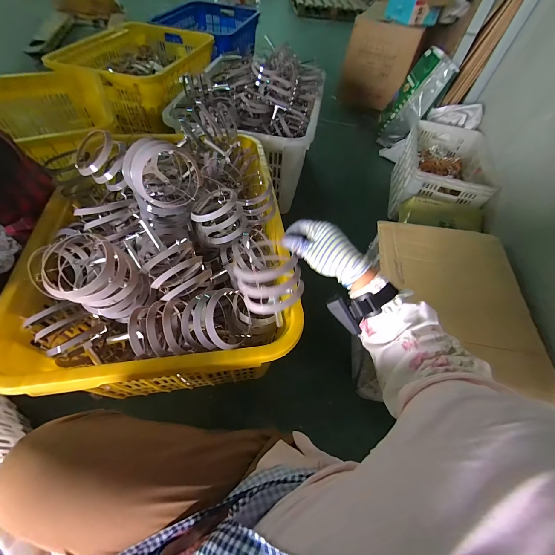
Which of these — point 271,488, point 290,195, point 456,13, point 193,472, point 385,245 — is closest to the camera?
point 271,488

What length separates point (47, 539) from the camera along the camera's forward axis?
0.991ft

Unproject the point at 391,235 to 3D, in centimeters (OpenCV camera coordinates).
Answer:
(37.0, -13.7, 83.4)

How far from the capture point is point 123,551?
0.317 m

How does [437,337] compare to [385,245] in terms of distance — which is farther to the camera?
[385,245]

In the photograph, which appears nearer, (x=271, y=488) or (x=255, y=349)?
(x=271, y=488)

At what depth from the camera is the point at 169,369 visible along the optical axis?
0.452m

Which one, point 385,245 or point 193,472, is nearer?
point 193,472

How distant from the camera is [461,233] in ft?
2.690

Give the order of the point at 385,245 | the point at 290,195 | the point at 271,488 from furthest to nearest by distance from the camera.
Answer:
1. the point at 290,195
2. the point at 385,245
3. the point at 271,488

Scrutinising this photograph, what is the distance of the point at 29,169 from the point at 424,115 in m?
1.843

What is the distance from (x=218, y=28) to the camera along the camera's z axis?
2079 mm

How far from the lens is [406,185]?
118.3 cm

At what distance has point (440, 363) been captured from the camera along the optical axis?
324 mm

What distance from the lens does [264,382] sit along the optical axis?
30.98 inches

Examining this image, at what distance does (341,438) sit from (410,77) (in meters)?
1.790

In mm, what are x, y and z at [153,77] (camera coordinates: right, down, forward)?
(-587, -943, 1218)

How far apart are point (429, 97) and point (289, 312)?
5.208 feet

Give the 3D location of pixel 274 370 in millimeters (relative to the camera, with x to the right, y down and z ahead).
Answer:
(-9, 292, 810)

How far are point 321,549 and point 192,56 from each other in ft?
6.458

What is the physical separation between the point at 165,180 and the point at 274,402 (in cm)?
66.5

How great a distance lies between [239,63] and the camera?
117.5 cm

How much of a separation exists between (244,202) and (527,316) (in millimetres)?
834
